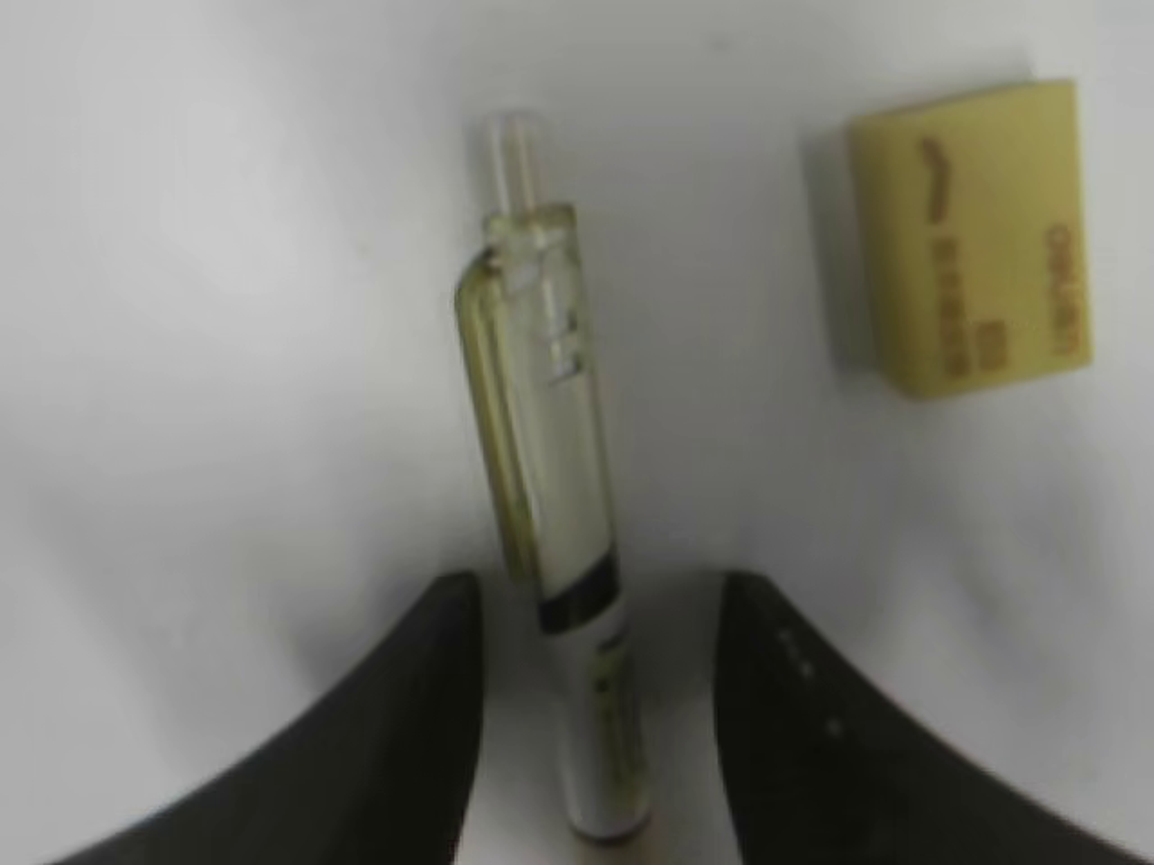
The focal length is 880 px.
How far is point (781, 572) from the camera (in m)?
0.121
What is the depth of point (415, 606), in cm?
10.6
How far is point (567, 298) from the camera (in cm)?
10.5
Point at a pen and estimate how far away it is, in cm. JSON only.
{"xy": [550, 541], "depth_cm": 11.2}
